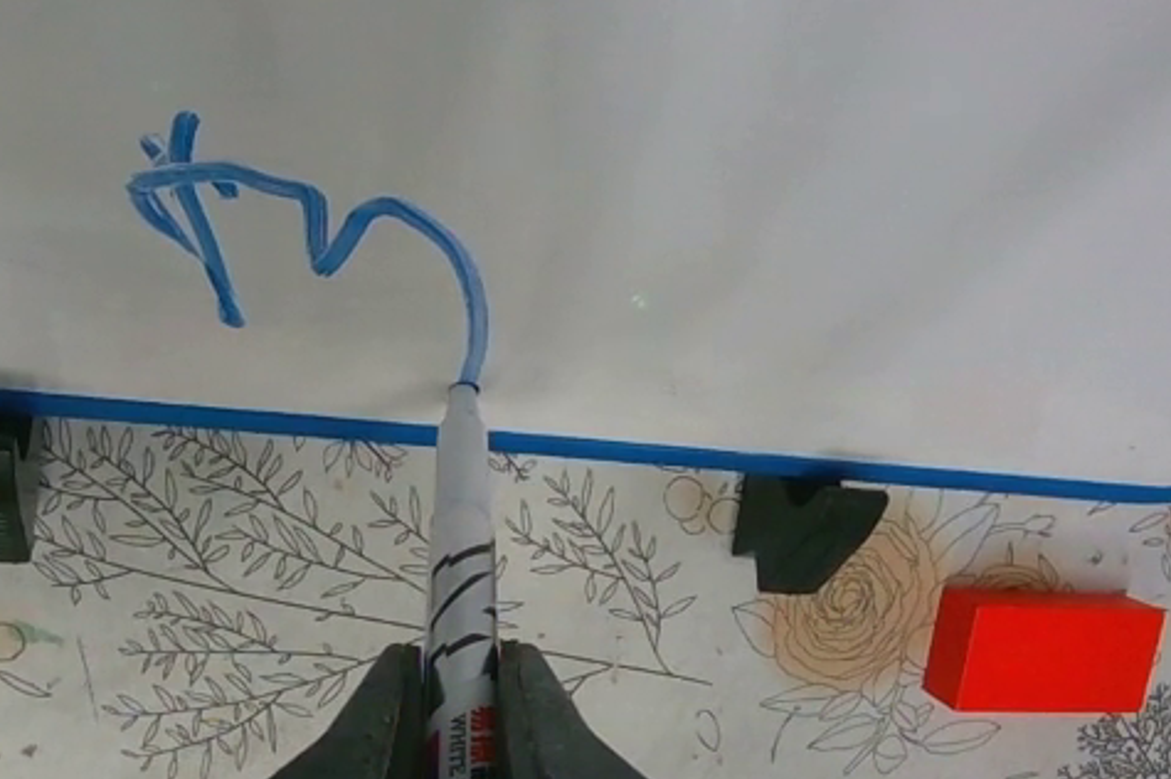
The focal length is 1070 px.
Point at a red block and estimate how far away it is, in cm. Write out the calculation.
Position in the image: (1044, 644)
Opposite edges: (930, 646), (1156, 660)
Span in the image = √((1156 - 930)² + (660 - 646)²) = 226 px
Real span ≈ 5.4 cm
Distance from the camera = focal length × real span / span in the image = 1070 × 5.4 / 226 = 25.6 cm
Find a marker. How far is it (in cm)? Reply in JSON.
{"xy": [457, 553], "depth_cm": 15.1}
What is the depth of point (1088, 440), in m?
0.197
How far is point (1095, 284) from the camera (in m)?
0.159
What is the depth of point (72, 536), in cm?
20.3
